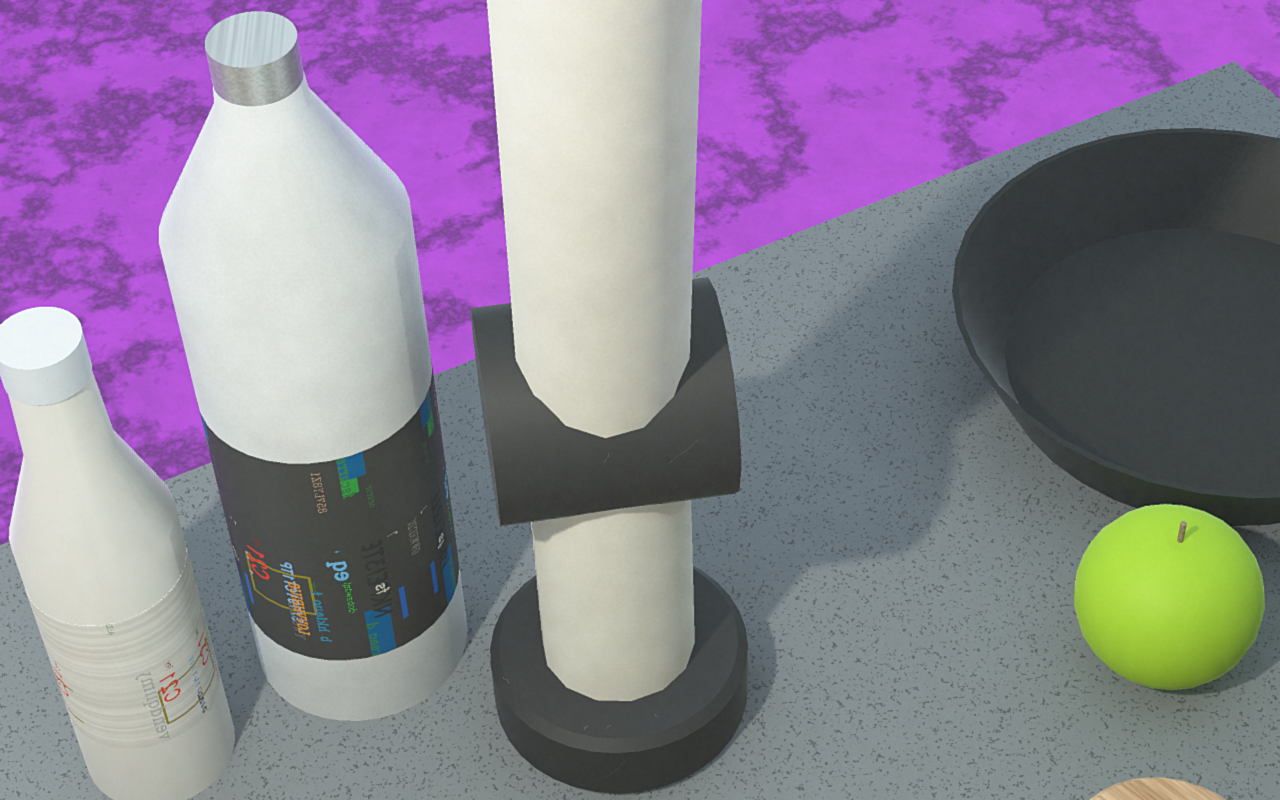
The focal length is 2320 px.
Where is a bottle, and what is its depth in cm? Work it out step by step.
Position in the image: (109, 577)
Edge pixels: (21, 577), (182, 534)
Apparent span = sqrt((182 - 21)^2 + (577 - 534)^2) = 167 px
Actual span: about 5.9 cm
Distance = focal length * actual span / apparent span = 2320 * 5.9 / 167 = 82.0 cm
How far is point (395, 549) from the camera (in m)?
0.884
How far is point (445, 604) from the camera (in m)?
0.933
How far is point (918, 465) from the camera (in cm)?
103.5
